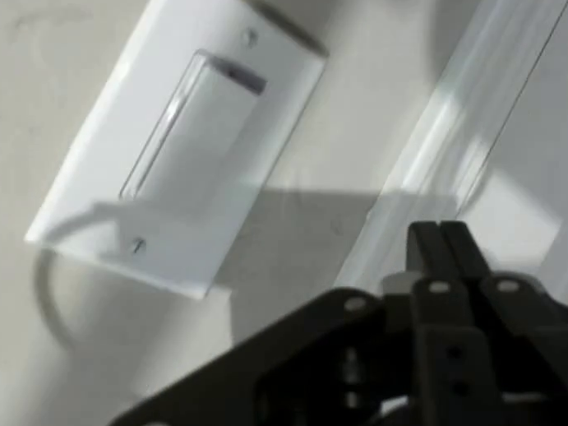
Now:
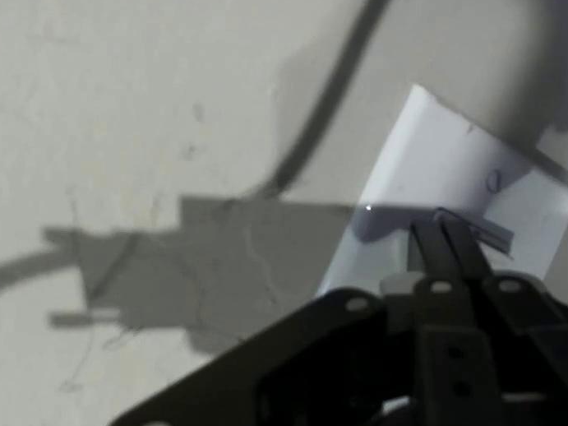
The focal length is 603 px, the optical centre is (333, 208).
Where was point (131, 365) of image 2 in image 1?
out of view
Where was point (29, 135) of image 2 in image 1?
out of view
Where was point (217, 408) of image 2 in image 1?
on the gripper
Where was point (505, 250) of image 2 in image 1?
[257, 94]
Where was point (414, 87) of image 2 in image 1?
out of view
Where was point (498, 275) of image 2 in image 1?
on the gripper
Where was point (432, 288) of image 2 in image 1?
on the gripper
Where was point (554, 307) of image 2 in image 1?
on the gripper
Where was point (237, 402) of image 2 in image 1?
on the gripper
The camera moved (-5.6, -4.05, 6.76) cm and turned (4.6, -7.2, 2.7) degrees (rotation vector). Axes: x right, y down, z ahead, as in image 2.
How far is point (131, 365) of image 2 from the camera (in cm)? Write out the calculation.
In image 1: out of view, so can't triangulate
Estimated depth ≈ 14.9 cm
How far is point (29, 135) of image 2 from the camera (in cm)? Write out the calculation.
In image 1: out of view, so can't triangulate
Estimated depth ≈ 13.0 cm
